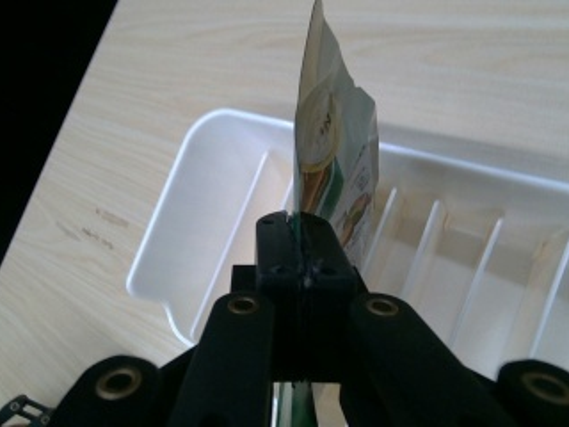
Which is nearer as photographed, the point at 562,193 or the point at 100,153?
the point at 562,193

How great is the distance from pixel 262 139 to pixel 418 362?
0.198 m

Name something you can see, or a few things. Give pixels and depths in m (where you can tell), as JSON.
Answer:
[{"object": "pouch", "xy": [331, 148]}, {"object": "tray", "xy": [207, 187], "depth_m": 0.249}]

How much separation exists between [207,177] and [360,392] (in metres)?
0.197

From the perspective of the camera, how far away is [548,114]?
0.243 meters

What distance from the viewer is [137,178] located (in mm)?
363

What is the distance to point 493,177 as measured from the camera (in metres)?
0.164

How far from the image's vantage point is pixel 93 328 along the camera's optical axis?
0.344 meters

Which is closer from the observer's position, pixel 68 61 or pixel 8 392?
pixel 8 392

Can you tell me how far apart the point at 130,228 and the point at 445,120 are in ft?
0.906

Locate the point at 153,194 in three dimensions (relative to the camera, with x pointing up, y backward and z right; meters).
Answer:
(0.018, -0.351, -0.122)

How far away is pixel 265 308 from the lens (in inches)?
2.71

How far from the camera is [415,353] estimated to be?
59 mm

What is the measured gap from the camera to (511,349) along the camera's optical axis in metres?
0.220

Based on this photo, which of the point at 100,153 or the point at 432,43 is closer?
the point at 432,43

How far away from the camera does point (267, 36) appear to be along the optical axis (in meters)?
0.339

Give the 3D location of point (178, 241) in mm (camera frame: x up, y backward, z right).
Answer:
(-18, -243, -68)

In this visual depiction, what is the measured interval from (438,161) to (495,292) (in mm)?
103
